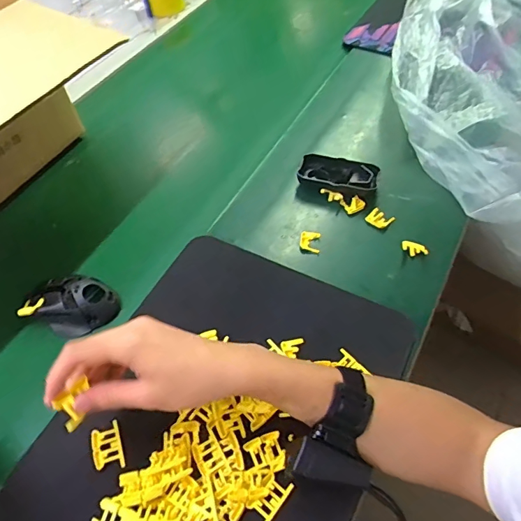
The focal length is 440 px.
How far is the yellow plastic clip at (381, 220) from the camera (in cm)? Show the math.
Edges: (368, 213), (389, 225)
Physical size: about 3.2 cm
Size in the image = sqrt((389 - 368)^2 + (225 - 213)^2) = 24 px
Depth = focal length * physical size / size in the image = 440 * 3.2 / 24 = 58.7 cm
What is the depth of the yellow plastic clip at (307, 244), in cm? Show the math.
Edges: (310, 231), (310, 253)
Physical size: about 2.8 cm
Size in the image = 253 - 231 = 22 px
Depth = focal length * physical size / size in the image = 440 * 2.8 / 22 = 56.0 cm
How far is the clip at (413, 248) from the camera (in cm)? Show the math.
Edges: (401, 247), (429, 253)
Physical size: about 3.6 cm
Size in the image = sqrt((429 - 401)^2 + (253 - 247)^2) = 29 px
Depth = focal length * physical size / size in the image = 440 * 3.6 / 29 = 54.6 cm
